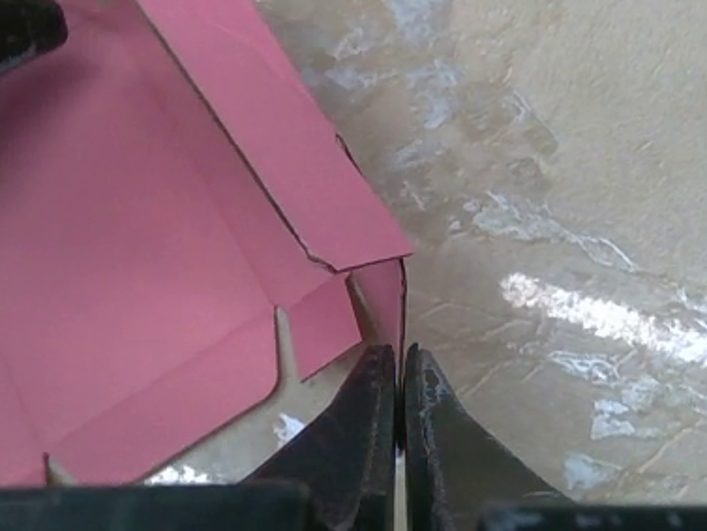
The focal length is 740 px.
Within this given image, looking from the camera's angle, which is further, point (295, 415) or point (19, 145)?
point (19, 145)

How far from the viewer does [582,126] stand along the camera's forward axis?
20.2 cm

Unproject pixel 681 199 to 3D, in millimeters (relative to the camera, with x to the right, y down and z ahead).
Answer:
(88, -18, 191)

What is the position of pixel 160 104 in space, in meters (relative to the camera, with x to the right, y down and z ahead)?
(-0.058, -0.049, 0.229)

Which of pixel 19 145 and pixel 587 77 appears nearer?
pixel 587 77

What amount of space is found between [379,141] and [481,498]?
0.152 meters

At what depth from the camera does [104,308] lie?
22.1 centimetres

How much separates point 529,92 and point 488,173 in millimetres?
26

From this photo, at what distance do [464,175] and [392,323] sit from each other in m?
0.046

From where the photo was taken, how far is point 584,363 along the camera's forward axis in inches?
7.43

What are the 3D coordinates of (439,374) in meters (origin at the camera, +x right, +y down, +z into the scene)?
(0.015, 0.019, 0.125)

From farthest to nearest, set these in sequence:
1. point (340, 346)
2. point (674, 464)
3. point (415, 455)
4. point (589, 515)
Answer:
point (340, 346)
point (674, 464)
point (415, 455)
point (589, 515)

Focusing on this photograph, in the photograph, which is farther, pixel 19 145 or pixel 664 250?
pixel 19 145

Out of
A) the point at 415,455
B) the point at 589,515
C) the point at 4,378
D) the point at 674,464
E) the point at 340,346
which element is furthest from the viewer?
the point at 4,378

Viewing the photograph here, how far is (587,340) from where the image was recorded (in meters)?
0.190

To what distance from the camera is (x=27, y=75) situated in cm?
24.4

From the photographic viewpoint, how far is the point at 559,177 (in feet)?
0.657

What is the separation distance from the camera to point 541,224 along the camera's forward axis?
0.652ft

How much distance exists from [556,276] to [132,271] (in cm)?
12.1

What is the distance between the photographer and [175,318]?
215mm

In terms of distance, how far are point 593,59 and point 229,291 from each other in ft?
0.401

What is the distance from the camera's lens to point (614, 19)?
206mm

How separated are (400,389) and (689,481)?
0.099 m
